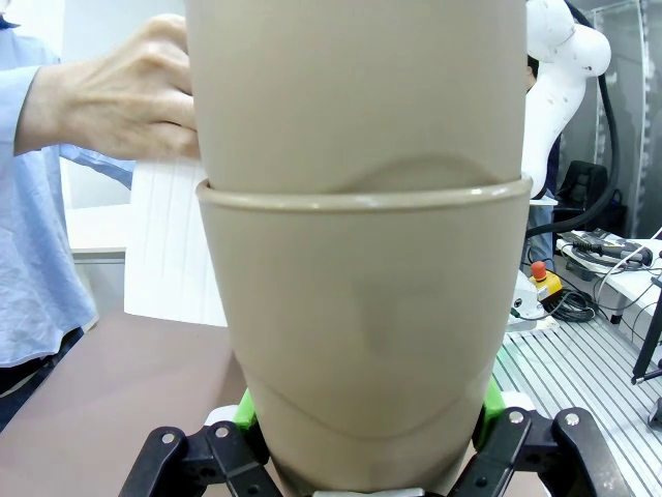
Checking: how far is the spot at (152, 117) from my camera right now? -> 7.0 in
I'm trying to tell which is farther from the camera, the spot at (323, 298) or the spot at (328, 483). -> the spot at (328, 483)
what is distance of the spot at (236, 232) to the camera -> 2.7 in
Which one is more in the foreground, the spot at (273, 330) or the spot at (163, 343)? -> the spot at (273, 330)
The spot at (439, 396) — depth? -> 3.1 in
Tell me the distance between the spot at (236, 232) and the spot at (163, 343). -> 20.3 in
